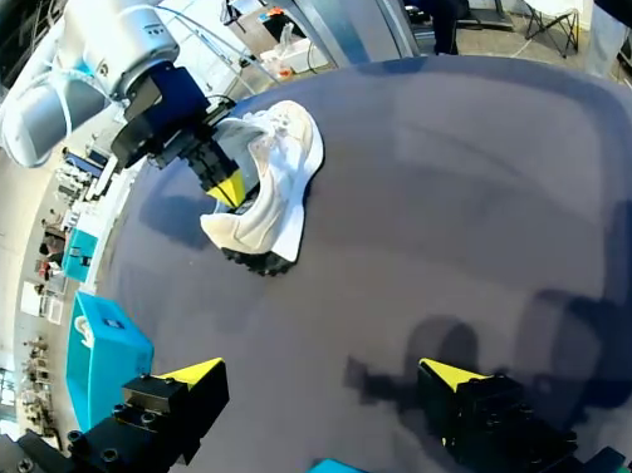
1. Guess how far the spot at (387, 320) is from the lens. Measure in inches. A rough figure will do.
10
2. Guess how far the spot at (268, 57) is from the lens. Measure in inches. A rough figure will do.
84
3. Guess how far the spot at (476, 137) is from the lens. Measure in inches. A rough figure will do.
11
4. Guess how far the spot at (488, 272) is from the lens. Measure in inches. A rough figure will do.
9
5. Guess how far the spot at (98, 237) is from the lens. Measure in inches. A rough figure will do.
47
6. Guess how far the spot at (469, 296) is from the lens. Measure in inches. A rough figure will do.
9
